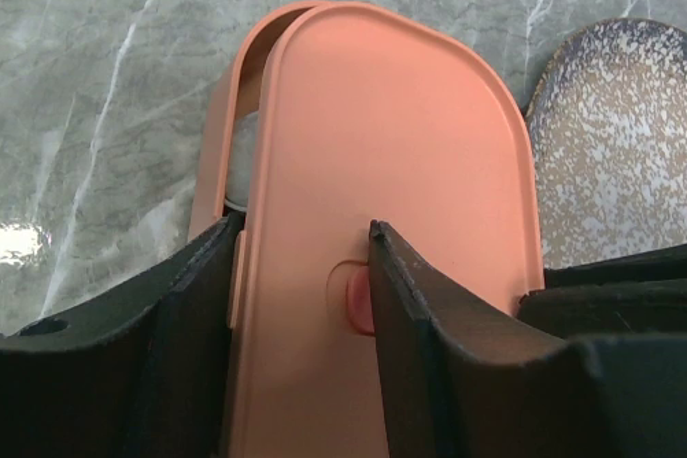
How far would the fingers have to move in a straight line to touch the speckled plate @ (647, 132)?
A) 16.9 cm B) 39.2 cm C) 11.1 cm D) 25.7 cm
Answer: D) 25.7 cm
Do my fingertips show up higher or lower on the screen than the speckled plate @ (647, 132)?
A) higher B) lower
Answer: B) lower
